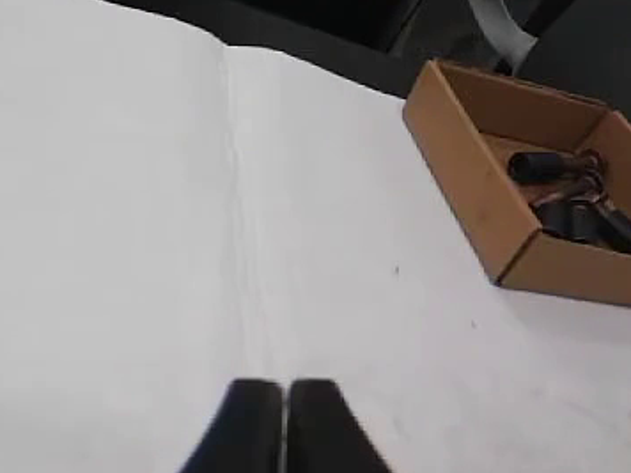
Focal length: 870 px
point <553, 199>/point <406, 360> farther from lens: point <553, 199>
point <75, 45> range from camera (centimetres): 44.3
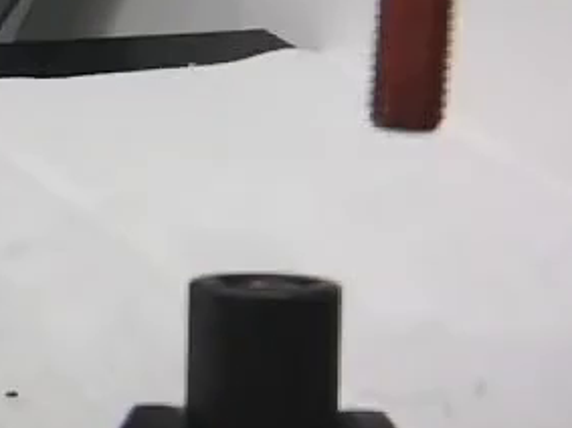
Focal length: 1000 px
point <23, 257>/point <558, 134> farther from lens: point <558, 134>
point <288, 5> range from camera (centimetres): 87.8
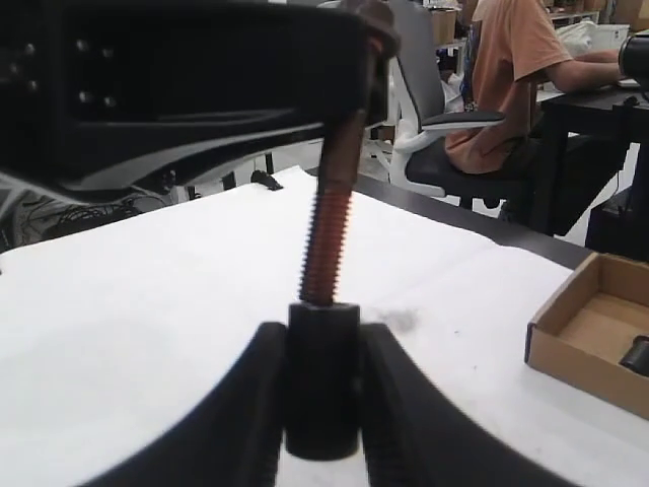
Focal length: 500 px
point <217, 57>/point <381, 402> farther from lens: point <217, 57>
point <303, 396> range from camera (centimetres): 10.8
